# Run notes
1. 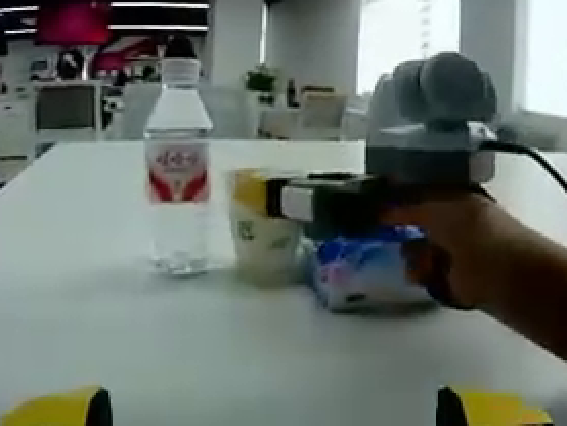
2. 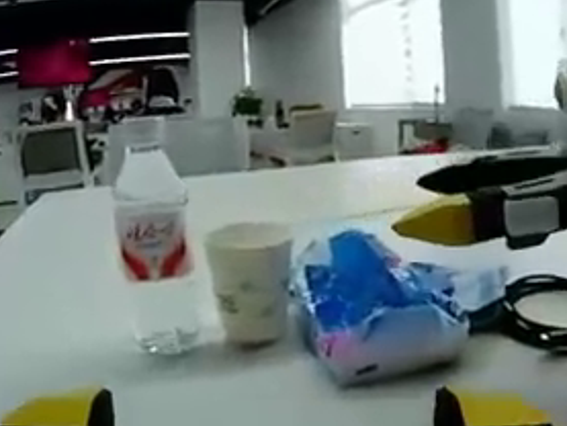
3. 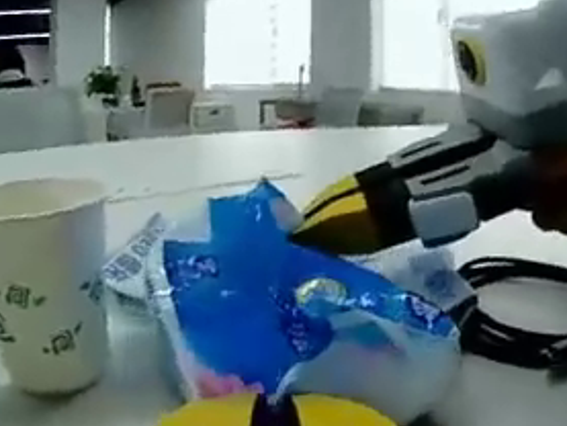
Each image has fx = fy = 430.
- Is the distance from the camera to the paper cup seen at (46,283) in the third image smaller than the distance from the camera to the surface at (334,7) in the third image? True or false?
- True
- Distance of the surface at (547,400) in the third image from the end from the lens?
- Along the camera's viewing axis, the surface at (547,400) in the third image from the end is 20.6 centimetres out.
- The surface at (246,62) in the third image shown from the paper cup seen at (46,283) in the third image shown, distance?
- The actual distance between the surface at (246,62) in the third image shown and the paper cup seen at (46,283) in the third image shown is close to 408.0 centimetres.
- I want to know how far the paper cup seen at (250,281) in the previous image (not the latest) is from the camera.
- The paper cup seen at (250,281) in the previous image (not the latest) has a depth from the camera of 31.1 centimetres.
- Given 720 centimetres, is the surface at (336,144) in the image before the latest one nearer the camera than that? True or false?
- True
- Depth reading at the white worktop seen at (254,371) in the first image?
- The camera's distance to the white worktop seen at (254,371) in the first image comes out to 24.4 centimetres.
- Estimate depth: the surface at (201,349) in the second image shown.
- By my estimate, the surface at (201,349) in the second image shown is 32.8 centimetres from the camera.
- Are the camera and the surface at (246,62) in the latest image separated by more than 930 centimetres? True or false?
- False
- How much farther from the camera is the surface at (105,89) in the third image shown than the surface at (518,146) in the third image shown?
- Subtracting the depth of the surface at (518,146) in the third image shown from that of the surface at (105,89) in the third image shown gives 317.4 centimetres.
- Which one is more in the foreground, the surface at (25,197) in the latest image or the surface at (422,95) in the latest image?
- Between the surface at (25,197) in the latest image and the surface at (422,95) in the latest image, the one that comes first in depth is the surface at (25,197) in the latest image.
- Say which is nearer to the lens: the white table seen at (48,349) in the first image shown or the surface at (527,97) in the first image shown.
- Between the white table seen at (48,349) in the first image shown and the surface at (527,97) in the first image shown, the one more in the foreground is the white table seen at (48,349) in the first image shown.
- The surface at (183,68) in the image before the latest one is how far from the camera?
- The depth at the surface at (183,68) in the image before the latest one is 561.4 centimetres.
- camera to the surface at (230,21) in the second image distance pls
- Relative to the camera, the surface at (230,21) in the second image sits at a depth of 552.3 centimetres.
